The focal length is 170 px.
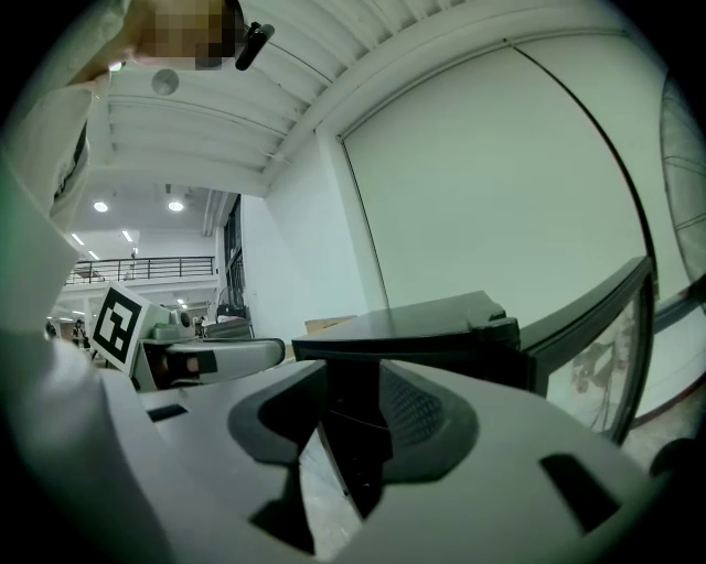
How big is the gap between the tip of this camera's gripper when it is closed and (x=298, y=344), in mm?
255

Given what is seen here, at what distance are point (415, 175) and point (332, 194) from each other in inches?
22.93

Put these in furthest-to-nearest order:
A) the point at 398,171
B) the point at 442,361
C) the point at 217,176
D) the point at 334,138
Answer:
the point at 217,176 → the point at 334,138 → the point at 398,171 → the point at 442,361

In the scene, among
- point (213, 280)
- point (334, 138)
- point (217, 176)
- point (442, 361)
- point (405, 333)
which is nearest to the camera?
point (442, 361)

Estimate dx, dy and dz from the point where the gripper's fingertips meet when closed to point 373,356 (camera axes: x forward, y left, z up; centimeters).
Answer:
(10.8, -3.7, -5.6)

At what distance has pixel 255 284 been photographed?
2.21m

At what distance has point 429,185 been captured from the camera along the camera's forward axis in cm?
88.5

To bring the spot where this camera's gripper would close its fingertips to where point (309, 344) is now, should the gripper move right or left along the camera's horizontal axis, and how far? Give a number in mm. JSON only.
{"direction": "left", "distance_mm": 74}

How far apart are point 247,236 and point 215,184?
1.03 meters

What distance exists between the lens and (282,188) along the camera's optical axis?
1.64 metres

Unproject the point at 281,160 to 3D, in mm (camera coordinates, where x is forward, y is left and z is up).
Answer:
(1494, 752, 1260)

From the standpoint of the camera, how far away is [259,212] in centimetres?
206.1

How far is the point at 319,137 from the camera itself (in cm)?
121.6

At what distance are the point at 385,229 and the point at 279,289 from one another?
127.1 cm

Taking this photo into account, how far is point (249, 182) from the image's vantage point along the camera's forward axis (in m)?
1.73

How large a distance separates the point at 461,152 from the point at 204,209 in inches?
282.90

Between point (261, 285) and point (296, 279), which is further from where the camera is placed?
point (261, 285)

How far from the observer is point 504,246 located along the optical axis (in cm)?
66.2

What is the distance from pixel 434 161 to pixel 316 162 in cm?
96.8

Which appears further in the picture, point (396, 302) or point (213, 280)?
point (213, 280)

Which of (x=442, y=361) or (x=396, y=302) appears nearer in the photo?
(x=442, y=361)

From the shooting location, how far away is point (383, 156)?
1.06 m

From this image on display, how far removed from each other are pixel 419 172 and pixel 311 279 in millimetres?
1108

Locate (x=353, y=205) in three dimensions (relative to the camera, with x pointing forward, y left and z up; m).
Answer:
(1.149, -0.013, 0.522)

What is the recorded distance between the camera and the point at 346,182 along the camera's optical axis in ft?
3.86

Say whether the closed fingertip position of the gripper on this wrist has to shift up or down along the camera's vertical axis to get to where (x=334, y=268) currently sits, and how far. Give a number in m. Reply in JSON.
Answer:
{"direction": "up", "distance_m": 0.117}

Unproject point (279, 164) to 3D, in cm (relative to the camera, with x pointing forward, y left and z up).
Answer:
(160.0, 82.4, 128.9)
